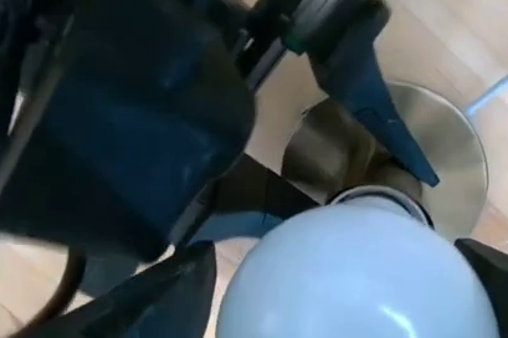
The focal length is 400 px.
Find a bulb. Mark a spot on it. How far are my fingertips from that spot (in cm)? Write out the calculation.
Where the fingertips would meet: at (342, 259), depth ~ 10.9 cm
Bulb: at (358, 326), depth ~ 7.8 cm
Ahead = object depth - fingertip depth = 7.8 - 10.9 = -3.1 cm
Right of the fingertips ~ 0.0 cm
Down from the fingertips ~ 0.8 cm
Distance = sqrt(ahead**2 + right**2 + down**2) = sqrt((-3.1)**2 + 0.0**2 + 0.8**2) = 3.2 cm
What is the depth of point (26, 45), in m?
0.102
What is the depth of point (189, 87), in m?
0.075
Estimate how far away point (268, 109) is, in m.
0.213
